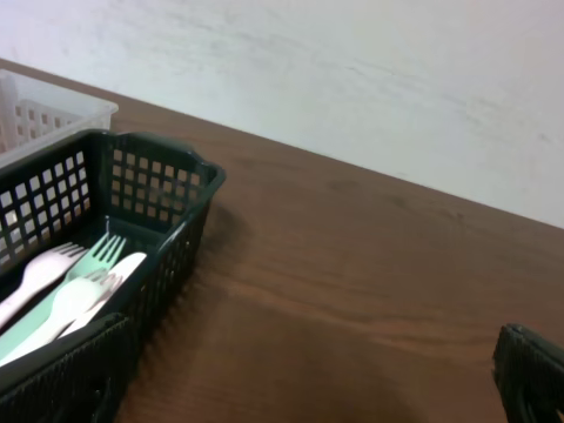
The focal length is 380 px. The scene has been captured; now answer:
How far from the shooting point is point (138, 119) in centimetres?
57.8

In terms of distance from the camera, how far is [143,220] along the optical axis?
36.9cm

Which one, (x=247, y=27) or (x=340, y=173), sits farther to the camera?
(x=340, y=173)

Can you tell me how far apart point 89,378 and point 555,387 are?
9.3 cm

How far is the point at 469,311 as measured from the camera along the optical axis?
0.37 m

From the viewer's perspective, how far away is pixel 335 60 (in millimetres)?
522

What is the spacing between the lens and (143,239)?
0.36 meters

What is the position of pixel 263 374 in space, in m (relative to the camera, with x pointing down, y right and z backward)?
(0.117, -0.013, -0.275)

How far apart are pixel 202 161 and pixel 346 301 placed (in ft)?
0.59

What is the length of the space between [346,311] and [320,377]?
0.247 ft

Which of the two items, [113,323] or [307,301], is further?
[307,301]

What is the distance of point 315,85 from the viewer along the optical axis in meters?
0.55

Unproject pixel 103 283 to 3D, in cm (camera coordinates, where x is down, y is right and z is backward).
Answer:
(5.3, -13.0, -29.1)

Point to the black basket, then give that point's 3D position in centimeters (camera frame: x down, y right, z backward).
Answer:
[158, 176], at (-3.1, -10.8, -34.4)

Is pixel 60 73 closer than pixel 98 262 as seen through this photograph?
No

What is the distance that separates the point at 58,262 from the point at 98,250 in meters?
0.03

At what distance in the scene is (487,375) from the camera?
0.31 m

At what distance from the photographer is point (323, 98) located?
554 mm
